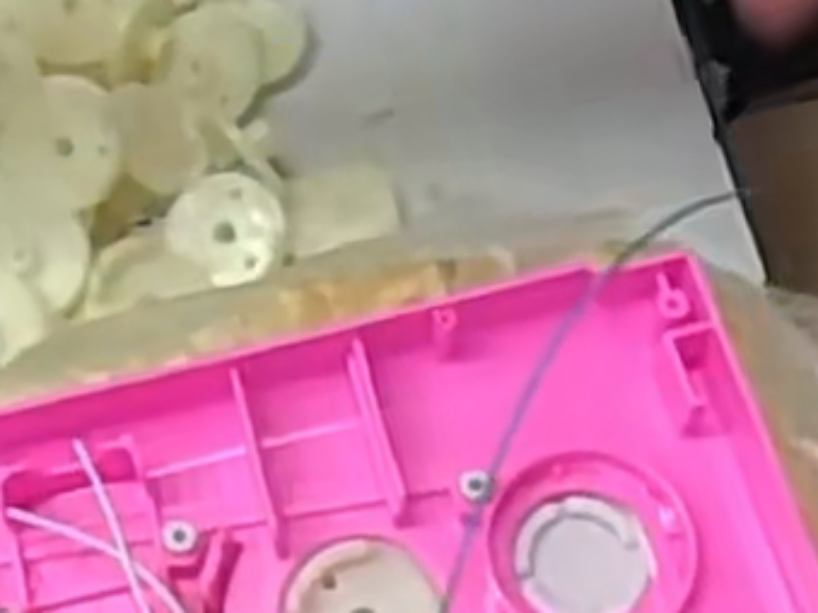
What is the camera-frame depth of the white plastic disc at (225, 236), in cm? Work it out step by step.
Edges: (163, 229), (287, 229)
Physical size parallel to the image plane ≈ 2.3 cm
Size in the image = 287 - 163 = 124 px
Focal length ≈ 1690 px
Distance from the camera = focal length × physical size / size in the image = 1690 × 2.3 / 124 = 31.3 cm
